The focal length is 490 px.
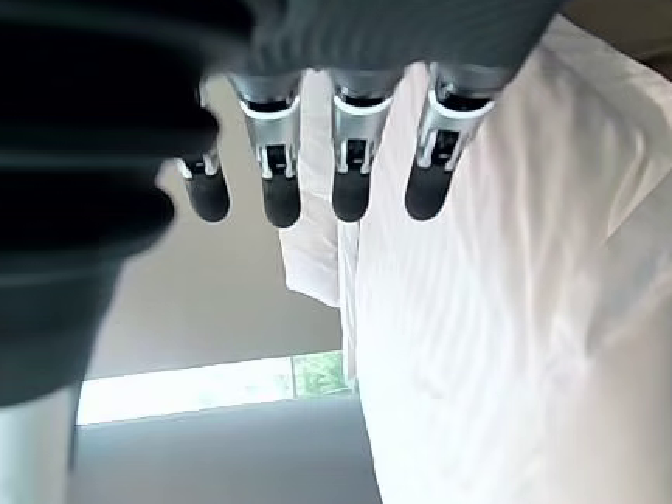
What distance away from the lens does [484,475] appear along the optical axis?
0.56 m

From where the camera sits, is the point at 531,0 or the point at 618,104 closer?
the point at 531,0

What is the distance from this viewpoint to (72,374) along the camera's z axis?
80 millimetres

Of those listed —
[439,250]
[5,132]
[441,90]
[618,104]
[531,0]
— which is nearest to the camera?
[5,132]

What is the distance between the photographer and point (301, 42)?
0.09m

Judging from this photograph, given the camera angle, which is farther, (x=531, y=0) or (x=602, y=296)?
(x=602, y=296)

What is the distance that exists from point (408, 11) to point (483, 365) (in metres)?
0.52

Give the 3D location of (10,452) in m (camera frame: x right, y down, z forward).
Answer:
(-0.057, 0.035, 0.077)

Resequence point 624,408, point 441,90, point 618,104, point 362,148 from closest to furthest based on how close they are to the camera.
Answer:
point 441,90, point 362,148, point 624,408, point 618,104

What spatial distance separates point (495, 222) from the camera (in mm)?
511

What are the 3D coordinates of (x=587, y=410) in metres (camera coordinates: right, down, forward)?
(0.176, 0.113, 0.363)

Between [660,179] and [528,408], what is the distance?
209 millimetres

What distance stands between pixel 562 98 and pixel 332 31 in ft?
1.49

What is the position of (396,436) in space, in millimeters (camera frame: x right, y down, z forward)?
(131, 403, 1063)

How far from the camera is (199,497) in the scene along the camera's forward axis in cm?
192.3

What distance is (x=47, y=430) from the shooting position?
81mm

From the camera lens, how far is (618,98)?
0.45m

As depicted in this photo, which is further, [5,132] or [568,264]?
[568,264]

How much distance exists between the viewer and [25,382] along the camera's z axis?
73mm

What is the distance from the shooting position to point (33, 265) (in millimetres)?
65

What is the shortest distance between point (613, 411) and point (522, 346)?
118 mm

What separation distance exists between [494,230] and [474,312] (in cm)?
11.3

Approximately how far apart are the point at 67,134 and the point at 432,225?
2.205 feet
